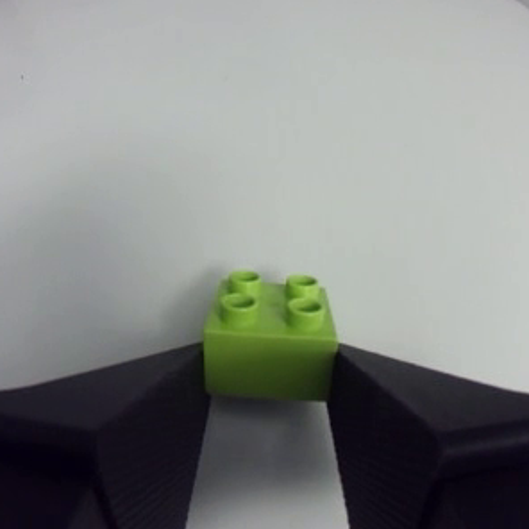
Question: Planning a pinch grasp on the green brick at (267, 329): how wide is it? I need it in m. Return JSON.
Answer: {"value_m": 0.034}

